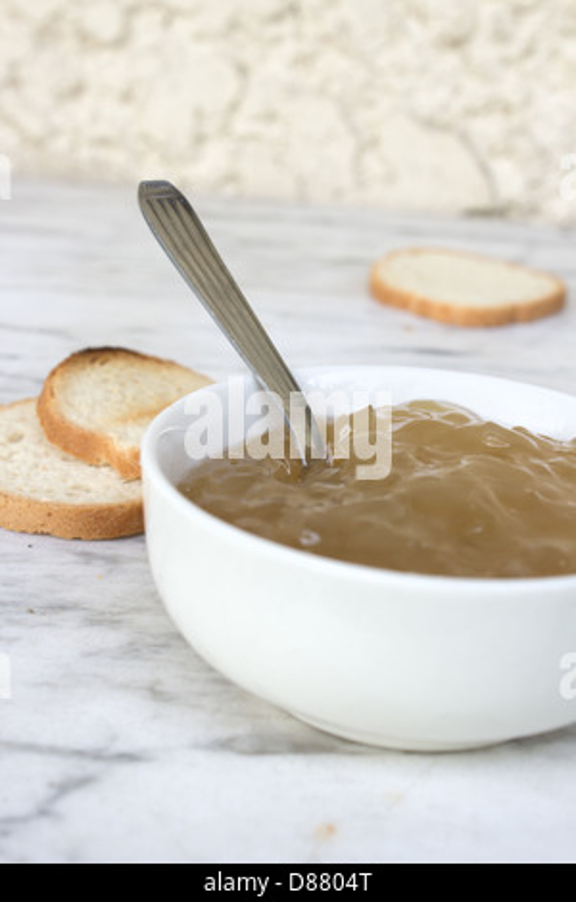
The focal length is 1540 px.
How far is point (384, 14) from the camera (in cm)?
81.2
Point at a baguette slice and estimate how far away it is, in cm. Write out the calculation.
Location: (465, 288)
Opposite edges: (371, 277), (565, 300)
Size in the image = √((565 − 371)² + (300 − 277)²) = 195 px
Actual size ≈ 8.4 cm
Depth = focal length × actual size ÷ size in the image = 1540 × 8.4 ÷ 195 = 66.3 cm
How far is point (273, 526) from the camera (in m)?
0.359
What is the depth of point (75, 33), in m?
0.831
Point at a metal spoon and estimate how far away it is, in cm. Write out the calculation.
Location: (227, 304)
Opposite edges: (148, 183), (325, 455)
Size in the image = √((325 − 148)² + (455 − 183)²) = 325 px
Actual size ≈ 8.8 cm
Depth = focal length × actual size ÷ size in the image = 1540 × 8.8 ÷ 325 = 41.7 cm
